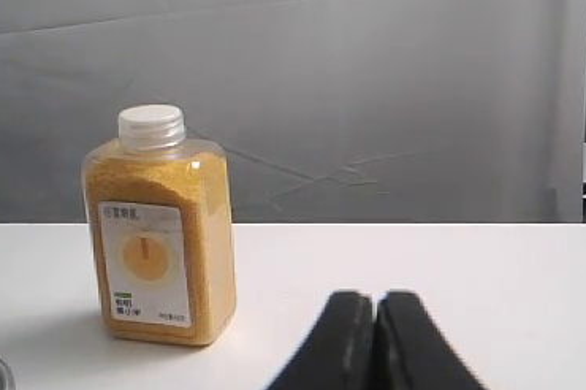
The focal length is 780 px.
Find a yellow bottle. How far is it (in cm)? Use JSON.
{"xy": [154, 184], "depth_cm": 49.7}
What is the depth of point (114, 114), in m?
0.948
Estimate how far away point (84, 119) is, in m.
0.951
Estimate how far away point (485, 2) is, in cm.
87.0
